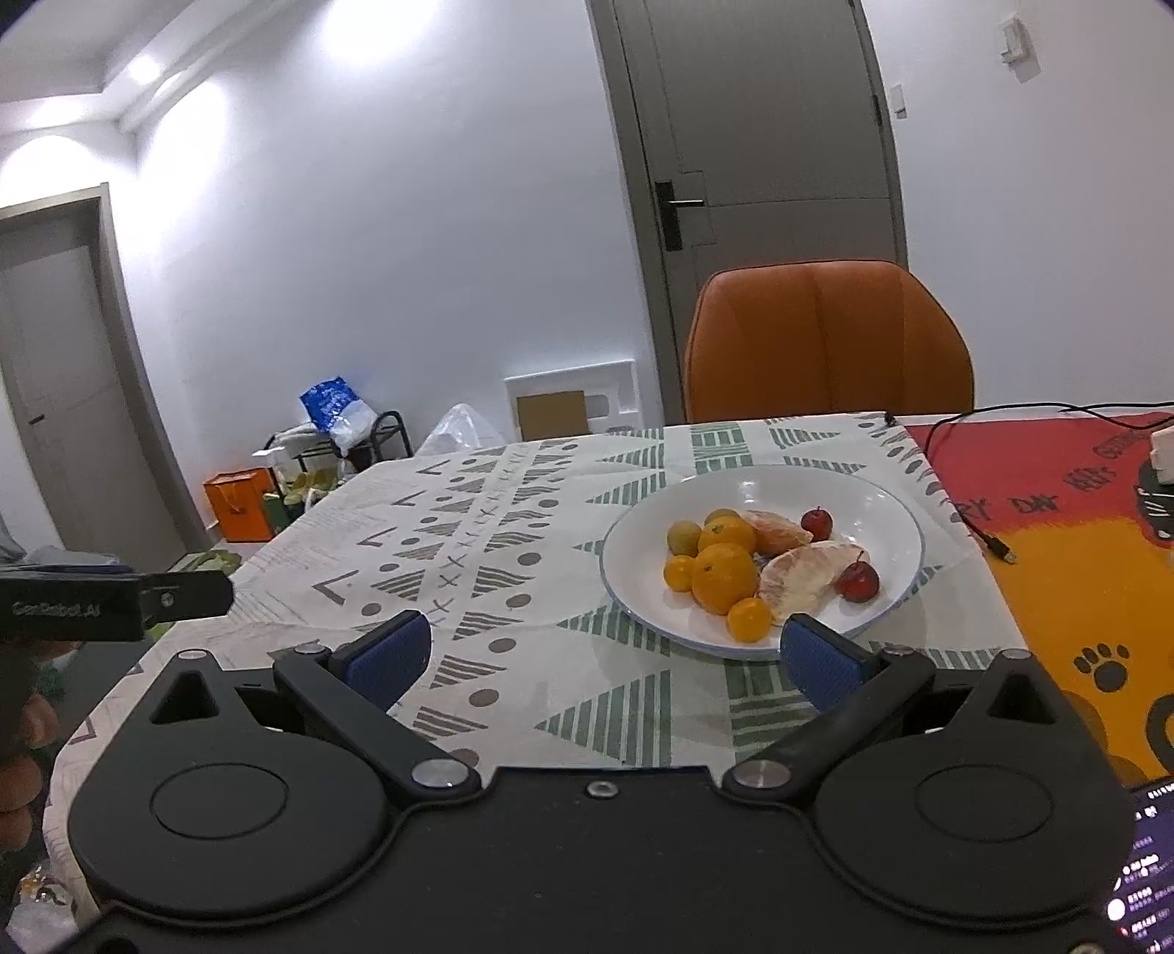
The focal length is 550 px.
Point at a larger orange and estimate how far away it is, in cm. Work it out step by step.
Position in the image: (723, 571)
Opposite edges: (693, 595), (750, 558)
Size in pixels = √((750 - 693)² + (595 - 558)²) = 68 px
Physical size ≈ 4.0 cm
Depth = focal length × physical size / size in pixels = 550 × 4.0 / 68 = 32.4 cm
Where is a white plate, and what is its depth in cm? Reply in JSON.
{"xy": [870, 518], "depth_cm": 34.6}
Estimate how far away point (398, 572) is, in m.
0.43
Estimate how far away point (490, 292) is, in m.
1.78
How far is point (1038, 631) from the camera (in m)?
0.24
